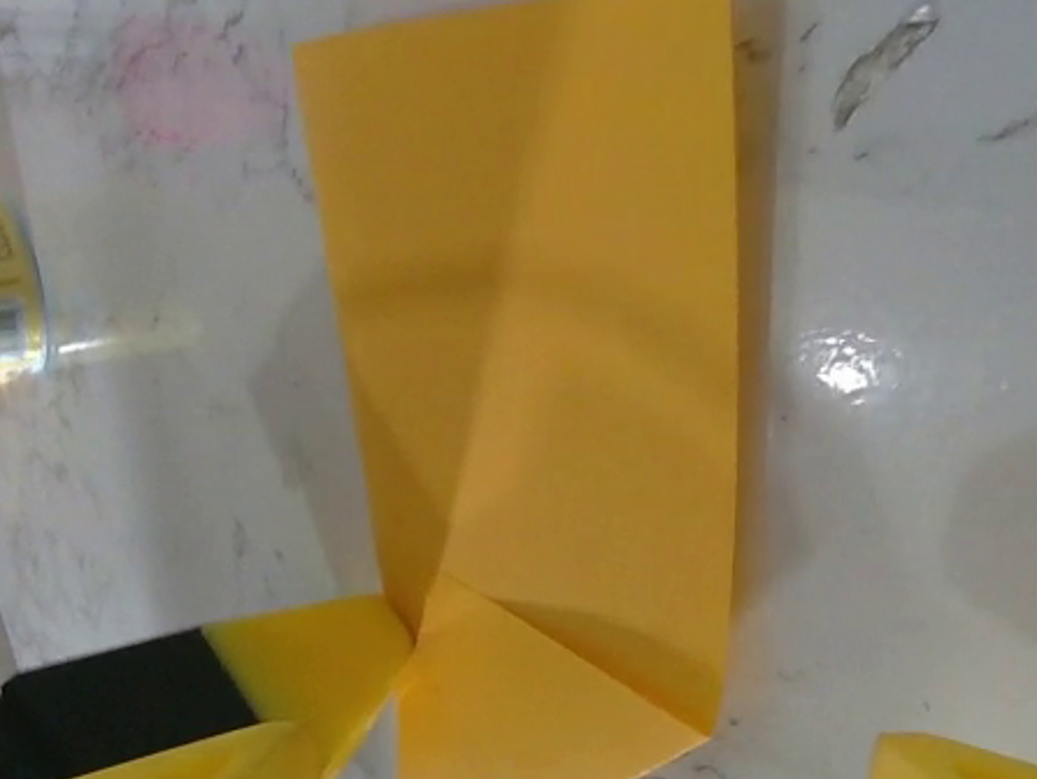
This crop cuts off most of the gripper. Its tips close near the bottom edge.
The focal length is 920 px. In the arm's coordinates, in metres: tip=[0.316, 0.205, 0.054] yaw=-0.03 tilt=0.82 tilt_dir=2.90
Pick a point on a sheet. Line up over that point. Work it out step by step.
Sheet: at (547, 370)
Spot straight below the gripper: (827, 635)
Offset right in the image ~ -0.049 m
Offset up in the image ~ 0.029 m
Image right, in the arm's axes = (cos(yaw), sin(yaw)) = (cos(-0.03), sin(-0.03)) = (1.000, -0.030)
Image up, in the arm's axes = (-sin(yaw), cos(yaw)) = (0.030, 1.000)
Move = offset right * image right + offset up * image up = -0.049 * (1.000, -0.030) + 0.029 * (0.030, 1.000) = (-0.048, 0.030) m
Goal = tip + move = (0.316, 0.205) + (-0.048, 0.030) = (0.268, 0.235) m
Length of the move = sqrt((-0.048)**2 + 0.030**2) = 0.057 m
Already lined up (within 0.02 m)? 0.057 >= 0.02, so no
